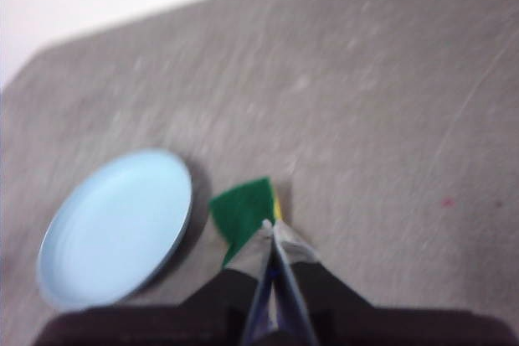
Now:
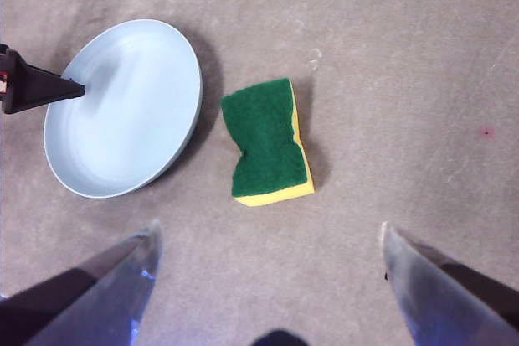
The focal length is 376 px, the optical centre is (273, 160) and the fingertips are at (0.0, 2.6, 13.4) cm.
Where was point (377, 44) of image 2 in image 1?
[340, 149]
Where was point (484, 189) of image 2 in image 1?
[458, 250]
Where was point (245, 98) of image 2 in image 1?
[230, 198]
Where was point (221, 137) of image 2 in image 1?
[210, 239]
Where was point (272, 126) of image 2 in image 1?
[256, 216]
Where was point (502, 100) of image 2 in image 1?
[454, 175]
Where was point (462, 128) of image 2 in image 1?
[426, 202]
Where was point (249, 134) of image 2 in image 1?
[235, 227]
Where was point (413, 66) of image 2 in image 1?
[373, 160]
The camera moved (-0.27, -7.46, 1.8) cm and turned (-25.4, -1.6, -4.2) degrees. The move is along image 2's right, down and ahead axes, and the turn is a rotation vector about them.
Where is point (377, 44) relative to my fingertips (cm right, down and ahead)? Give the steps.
In image 1: (340, 149)
Lens distortion: small
With the camera's turn undone = (340, 149) rotated by (25.4, 1.6, 4.2) degrees = (367, -26)
Disparity in y = -26 - 44 = -70 px
Pixels from centre = -26 - 160 = -186 px
Depth = (focal length · move down - pixels from centre · move ahead) / disparity = (376 · (-7.46) - (-186) · 1.8) / (-70) = (-2804.96 - (-334.8)) / (-70) = -2470.16 / (-70) = 35.3 cm
Right of the camera ≈ 9.7 cm
Down from the camera ≈ -10.8 cm
From the fingertips = (right, down, depth) - fingertips = (9.7, -10.8, 35.3) - (0.0, 2.6, 13.4) = (9.7, -13.4, 21.9) cm
Between the fingers? no
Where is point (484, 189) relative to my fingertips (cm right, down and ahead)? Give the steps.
In image 1: (458, 250)
Lens distortion: small
With the camera's turn undone = (458, 250) rotated by (25.4, 1.6, 4.2) degrees = (468, 95)
Disparity in y = 95 - 189 = -94 px
Pixels from centre = 95 - 160 = -65 px
Depth = (focal length · move down - pixels from centre · move ahead) / disparity = (376 · (-7.46) - (-65) · 1.8) / (-94) = (-2804.96 - (-117)) / (-94) = -2687.96 / (-94) = 28.6 cm
Right of the camera ≈ 15.9 cm
Down from the camera ≈ 2.2 cm
From the fingertips = (right, down, depth) - fingertips = (15.9, 2.2, 28.6) - (0.0, 2.6, 13.4) = (15.9, -0.4, 15.2) cm
Between the fingers? no
